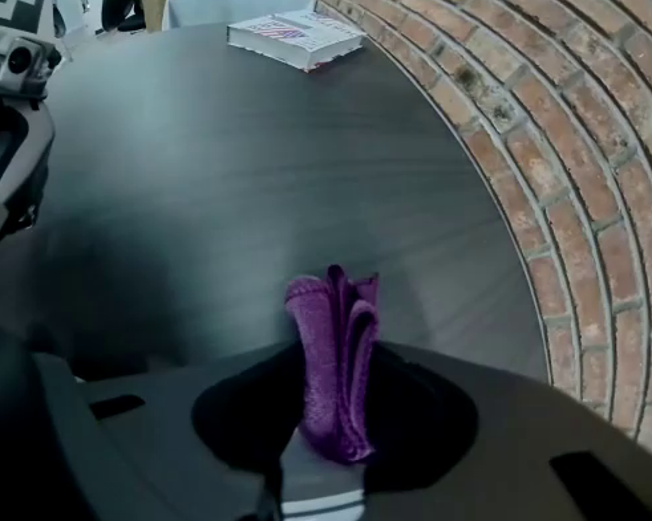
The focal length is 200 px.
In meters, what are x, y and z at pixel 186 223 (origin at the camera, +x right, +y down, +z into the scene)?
(-0.114, -0.029, 0.143)

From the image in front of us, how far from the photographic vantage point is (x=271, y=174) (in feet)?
0.569

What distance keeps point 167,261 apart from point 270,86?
24.6cm

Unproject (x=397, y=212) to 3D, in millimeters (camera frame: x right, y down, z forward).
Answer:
(76, -50, 199)

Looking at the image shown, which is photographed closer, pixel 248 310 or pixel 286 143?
pixel 248 310

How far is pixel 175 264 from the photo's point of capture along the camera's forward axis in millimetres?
134

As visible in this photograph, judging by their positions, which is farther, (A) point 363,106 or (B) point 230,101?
(A) point 363,106

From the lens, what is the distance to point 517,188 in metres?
0.227

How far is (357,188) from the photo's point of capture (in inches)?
7.64

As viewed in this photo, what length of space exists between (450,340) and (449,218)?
0.144m

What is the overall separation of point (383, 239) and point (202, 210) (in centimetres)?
16.3

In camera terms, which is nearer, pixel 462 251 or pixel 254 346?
pixel 254 346

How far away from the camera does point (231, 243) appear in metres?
0.150

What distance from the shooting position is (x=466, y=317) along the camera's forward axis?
190mm

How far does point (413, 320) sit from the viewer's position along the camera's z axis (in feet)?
0.566

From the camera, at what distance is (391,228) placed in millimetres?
192

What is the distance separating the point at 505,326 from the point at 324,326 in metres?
0.264
